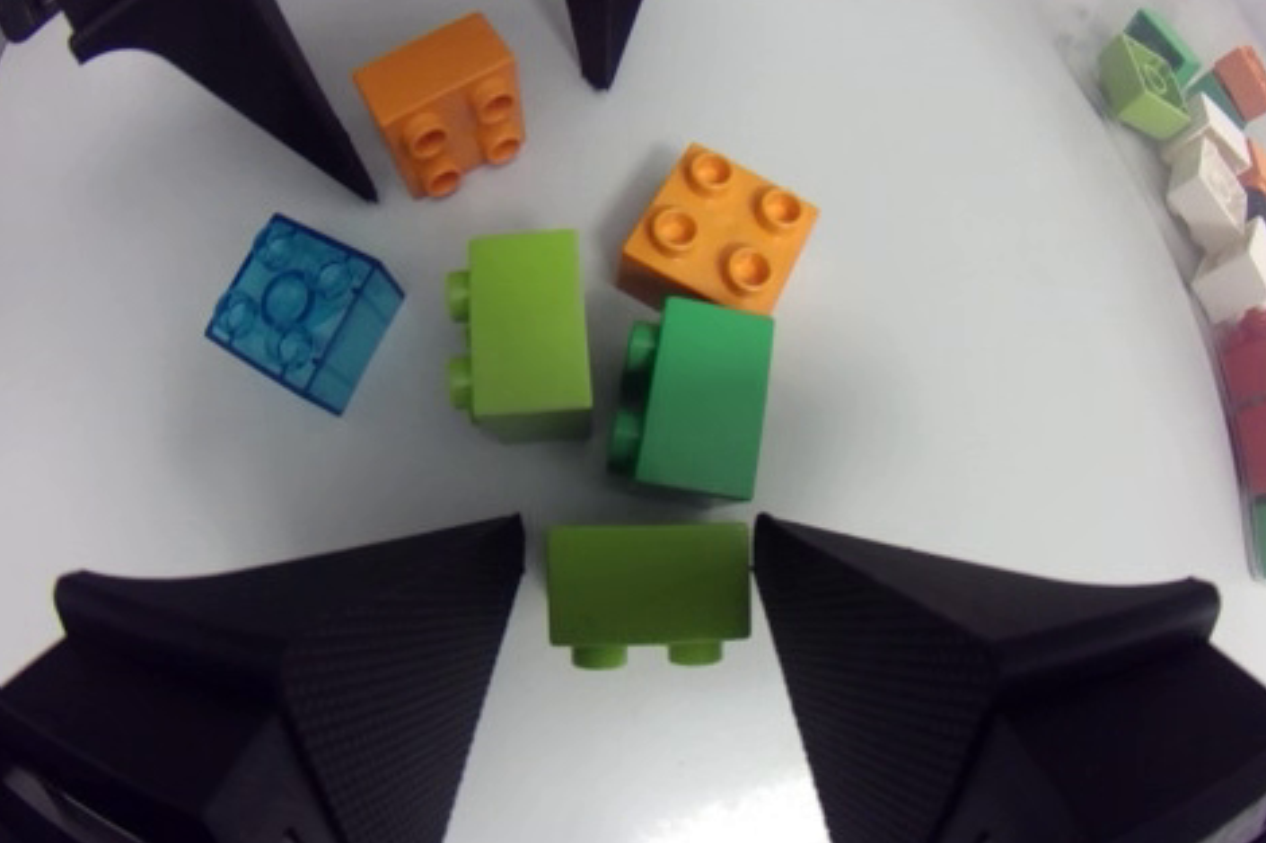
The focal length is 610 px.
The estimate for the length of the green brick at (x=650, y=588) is 3.1 cm.
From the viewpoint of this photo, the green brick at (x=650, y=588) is 8.9 cm away.
